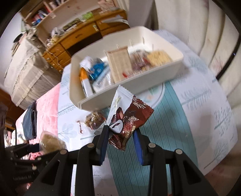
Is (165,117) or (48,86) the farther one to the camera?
(48,86)

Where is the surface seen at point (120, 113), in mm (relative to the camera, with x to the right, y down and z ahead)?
(0, 11, 108)

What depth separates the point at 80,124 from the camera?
0.905ft

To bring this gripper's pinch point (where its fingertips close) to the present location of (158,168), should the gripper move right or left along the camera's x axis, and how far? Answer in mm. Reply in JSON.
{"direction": "right", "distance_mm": 24}

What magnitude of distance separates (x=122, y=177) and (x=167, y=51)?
0.376 metres

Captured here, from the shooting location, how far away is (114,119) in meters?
0.109

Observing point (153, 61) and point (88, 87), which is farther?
point (88, 87)

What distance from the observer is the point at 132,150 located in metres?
0.208

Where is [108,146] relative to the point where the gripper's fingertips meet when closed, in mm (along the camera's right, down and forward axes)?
(-34, 77, 98)

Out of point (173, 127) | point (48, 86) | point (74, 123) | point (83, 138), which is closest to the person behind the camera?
point (173, 127)

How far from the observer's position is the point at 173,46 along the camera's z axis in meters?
0.182

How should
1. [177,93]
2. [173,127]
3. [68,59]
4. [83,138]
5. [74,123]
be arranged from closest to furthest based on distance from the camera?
[173,127] < [177,93] < [83,138] < [74,123] < [68,59]

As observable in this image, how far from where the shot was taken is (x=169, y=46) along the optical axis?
0.648 ft

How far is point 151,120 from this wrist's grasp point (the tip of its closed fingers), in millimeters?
122

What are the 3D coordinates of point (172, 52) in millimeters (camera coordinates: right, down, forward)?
(146, -143, 201)

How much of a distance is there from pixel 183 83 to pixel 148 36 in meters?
0.213

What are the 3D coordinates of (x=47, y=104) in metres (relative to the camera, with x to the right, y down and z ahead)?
(-0.615, 0.003, 0.589)

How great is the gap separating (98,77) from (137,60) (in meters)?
0.125

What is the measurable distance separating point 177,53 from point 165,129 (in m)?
0.201

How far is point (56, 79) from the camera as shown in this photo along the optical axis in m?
1.164

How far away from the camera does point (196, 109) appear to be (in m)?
0.195

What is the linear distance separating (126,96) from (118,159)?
18.0 cm

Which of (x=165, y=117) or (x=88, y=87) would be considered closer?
(x=165, y=117)

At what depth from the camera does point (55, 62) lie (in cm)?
95.5

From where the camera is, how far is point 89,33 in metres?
0.793

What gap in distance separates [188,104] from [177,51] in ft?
0.482

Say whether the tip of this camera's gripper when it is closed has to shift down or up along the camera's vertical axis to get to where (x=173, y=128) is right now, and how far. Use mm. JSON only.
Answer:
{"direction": "down", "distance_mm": 25}
